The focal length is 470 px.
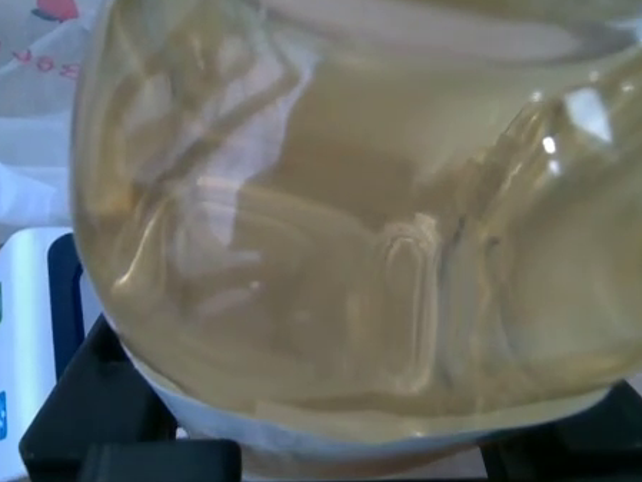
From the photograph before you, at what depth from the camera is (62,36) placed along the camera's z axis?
0.277 m

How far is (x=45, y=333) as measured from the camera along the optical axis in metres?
0.161

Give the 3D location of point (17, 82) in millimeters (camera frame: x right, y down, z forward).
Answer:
(-175, -92, 250)

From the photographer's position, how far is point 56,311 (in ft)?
0.546

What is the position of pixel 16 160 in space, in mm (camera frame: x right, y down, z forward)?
(-159, -42, 227)

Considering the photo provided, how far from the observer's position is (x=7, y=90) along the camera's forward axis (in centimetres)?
24.4

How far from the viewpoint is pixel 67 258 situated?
0.579 ft

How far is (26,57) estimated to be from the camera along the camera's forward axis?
25.8 centimetres

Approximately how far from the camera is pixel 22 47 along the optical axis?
0.847ft

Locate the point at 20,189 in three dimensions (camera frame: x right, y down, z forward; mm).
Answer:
(-129, -22, 186)

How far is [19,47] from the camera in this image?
0.257 metres

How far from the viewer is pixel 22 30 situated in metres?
0.260
